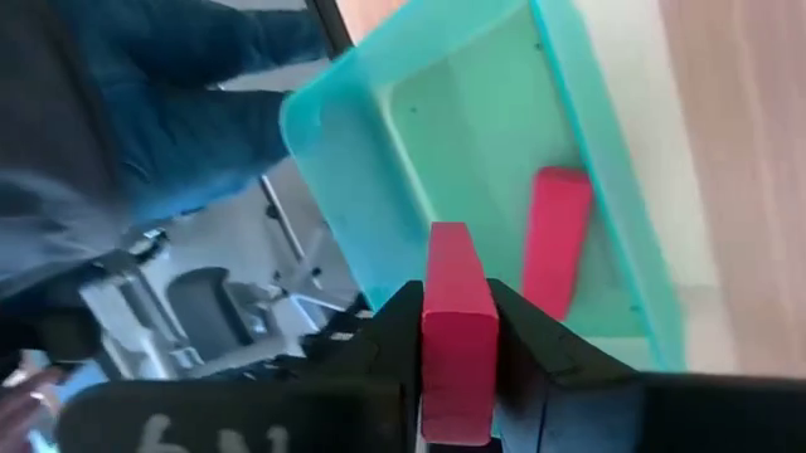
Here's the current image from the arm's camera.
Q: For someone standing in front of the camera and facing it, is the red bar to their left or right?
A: left
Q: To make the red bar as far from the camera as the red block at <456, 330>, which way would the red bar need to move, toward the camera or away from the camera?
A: toward the camera
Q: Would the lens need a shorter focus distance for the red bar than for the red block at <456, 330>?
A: no
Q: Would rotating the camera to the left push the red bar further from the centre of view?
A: yes
